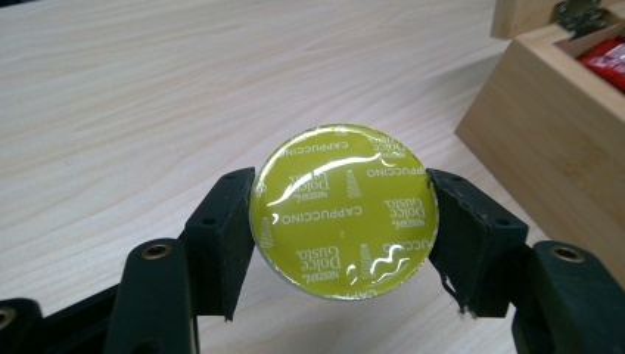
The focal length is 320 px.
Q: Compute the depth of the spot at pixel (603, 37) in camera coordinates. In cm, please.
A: 17.6
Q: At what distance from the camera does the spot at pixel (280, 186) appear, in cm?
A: 8.7
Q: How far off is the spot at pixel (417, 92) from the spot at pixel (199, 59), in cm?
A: 17.5
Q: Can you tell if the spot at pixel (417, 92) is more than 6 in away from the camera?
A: yep
